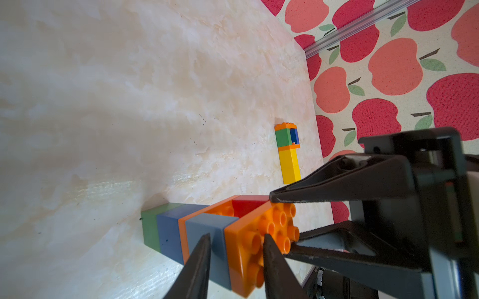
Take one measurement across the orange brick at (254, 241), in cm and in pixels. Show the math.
Real span ≈ 5.6 cm
Edge pixels: (229, 273), (286, 203)
Apparent span = √((286 - 229)² + (273 - 203)²) = 90 px
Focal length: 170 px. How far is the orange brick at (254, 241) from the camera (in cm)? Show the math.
Distance from the camera = focal length · real span / apparent span = 170 · 5.6 / 90 = 10.6 cm
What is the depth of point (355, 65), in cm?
67.5
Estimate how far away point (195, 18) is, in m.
0.277
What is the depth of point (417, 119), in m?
0.556
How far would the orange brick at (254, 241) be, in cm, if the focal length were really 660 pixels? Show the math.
Distance from the camera = focal length · real span / apparent span = 660 · 5.6 / 90 = 41.1 cm
